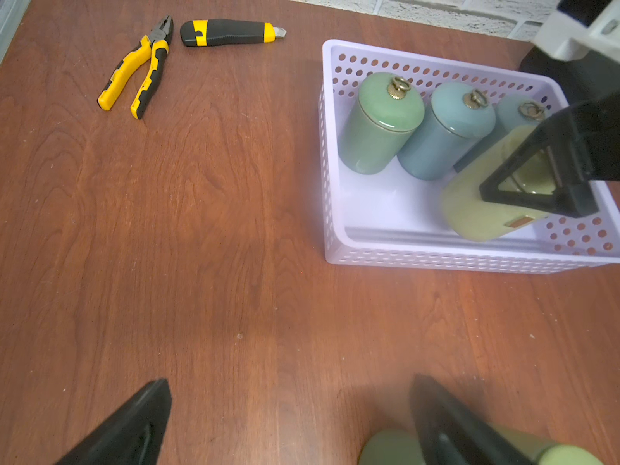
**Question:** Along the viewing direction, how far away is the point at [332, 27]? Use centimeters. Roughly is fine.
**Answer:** 47cm

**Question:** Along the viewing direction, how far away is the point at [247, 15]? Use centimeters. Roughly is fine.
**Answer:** 43cm

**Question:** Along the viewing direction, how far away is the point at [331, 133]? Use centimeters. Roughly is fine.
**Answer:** 27cm

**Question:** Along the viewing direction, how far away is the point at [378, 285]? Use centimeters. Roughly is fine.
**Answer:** 31cm

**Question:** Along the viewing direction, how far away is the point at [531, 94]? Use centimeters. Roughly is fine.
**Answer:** 41cm

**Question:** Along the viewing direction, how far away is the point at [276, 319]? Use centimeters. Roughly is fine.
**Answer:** 27cm

